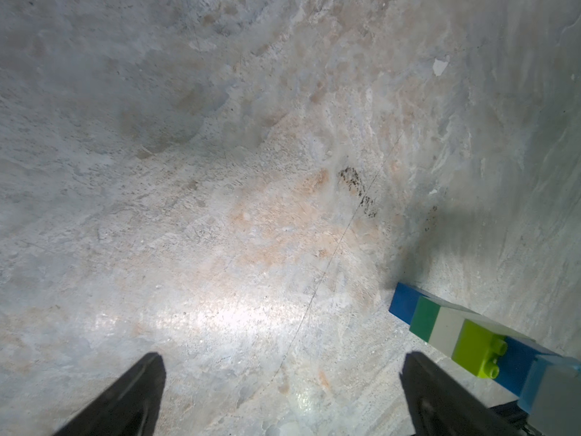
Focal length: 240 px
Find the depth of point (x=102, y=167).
The distance between the lens and point (x=102, y=167) is 0.150m.
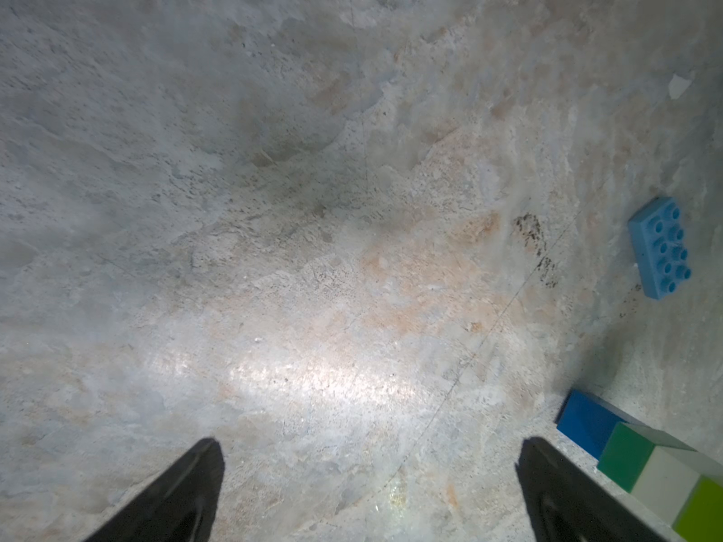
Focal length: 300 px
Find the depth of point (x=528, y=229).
The distance between the lens and point (x=528, y=229) is 0.192m.
